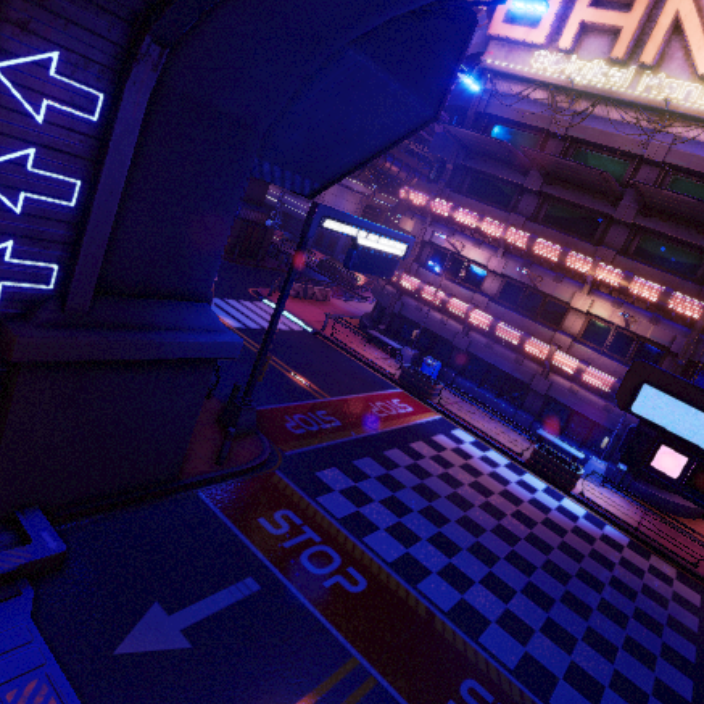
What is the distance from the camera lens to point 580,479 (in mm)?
23016

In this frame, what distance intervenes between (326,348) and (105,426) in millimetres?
17415

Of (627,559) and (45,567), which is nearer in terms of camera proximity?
(45,567)

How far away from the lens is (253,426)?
16.5 m

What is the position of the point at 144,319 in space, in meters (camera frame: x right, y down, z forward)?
(-3.95, -0.65, 10.44)

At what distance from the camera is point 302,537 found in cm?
1305

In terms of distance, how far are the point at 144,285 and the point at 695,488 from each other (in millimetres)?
10355

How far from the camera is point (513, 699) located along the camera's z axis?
10.6m

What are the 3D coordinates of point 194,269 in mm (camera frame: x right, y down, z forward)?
(-3214, -1729, 11061)

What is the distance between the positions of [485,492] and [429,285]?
1372 cm

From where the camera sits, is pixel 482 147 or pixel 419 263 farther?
pixel 419 263

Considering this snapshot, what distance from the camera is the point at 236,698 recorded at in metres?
8.84

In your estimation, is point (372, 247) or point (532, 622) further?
point (372, 247)

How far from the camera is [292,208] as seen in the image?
60362mm

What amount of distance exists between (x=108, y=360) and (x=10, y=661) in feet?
15.3

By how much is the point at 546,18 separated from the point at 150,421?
2568 cm

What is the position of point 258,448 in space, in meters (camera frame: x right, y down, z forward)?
(-2.68, 2.82, 15.77)

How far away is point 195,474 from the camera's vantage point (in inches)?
536

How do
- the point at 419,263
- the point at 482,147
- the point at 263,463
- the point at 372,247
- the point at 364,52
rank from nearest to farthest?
the point at 364,52
the point at 263,463
the point at 372,247
the point at 482,147
the point at 419,263

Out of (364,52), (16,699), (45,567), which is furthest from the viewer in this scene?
(364,52)

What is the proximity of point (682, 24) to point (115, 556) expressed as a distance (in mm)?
27728

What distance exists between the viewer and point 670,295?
21392 mm

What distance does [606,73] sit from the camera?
74.6 ft
